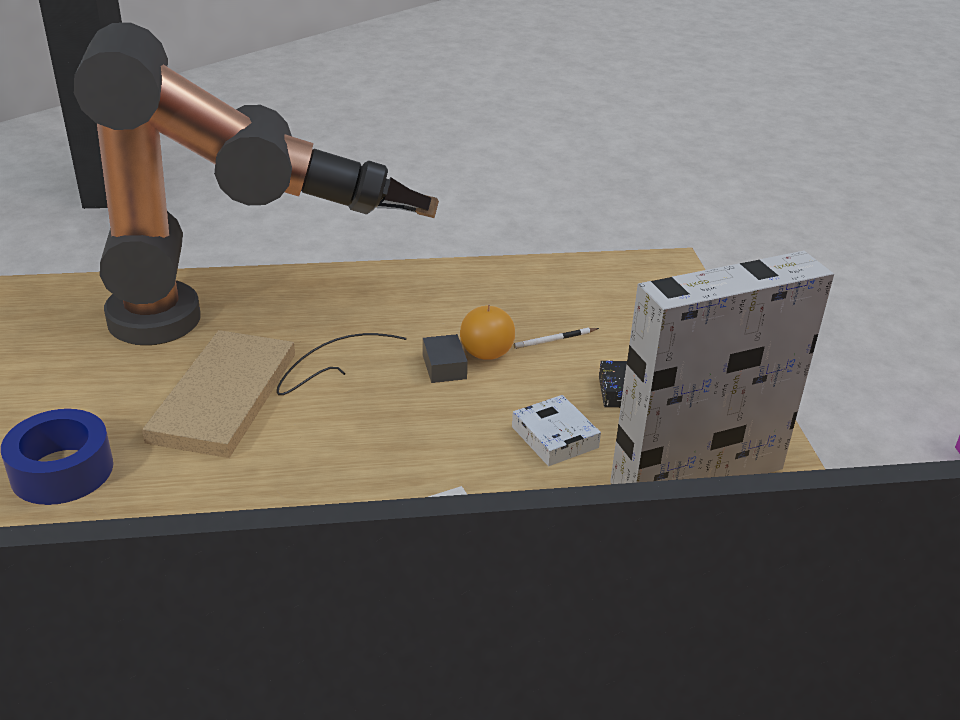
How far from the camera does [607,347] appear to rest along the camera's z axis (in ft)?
4.857

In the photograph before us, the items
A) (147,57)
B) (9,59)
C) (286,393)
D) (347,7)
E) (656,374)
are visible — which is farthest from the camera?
(347,7)

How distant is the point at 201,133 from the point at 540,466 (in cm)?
59.3

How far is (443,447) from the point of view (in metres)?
1.293

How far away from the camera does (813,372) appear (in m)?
2.548

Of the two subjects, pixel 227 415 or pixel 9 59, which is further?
pixel 9 59

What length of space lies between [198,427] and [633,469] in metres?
0.523

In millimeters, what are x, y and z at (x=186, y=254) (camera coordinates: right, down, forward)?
(-811, -292, 2910)

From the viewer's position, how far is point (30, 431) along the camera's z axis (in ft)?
4.019

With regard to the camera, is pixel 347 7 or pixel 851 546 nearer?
pixel 851 546

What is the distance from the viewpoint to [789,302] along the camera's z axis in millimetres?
1117

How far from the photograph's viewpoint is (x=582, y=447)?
1284 mm

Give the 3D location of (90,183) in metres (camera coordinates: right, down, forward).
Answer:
(-1.132, -0.513, 3.060)

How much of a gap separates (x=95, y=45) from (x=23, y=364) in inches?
17.19

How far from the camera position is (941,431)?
7.801 feet

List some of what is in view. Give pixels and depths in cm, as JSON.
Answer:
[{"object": "pen", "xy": [553, 337], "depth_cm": 148.4}]

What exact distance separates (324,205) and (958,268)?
6.055 feet

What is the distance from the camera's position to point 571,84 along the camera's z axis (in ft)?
13.272
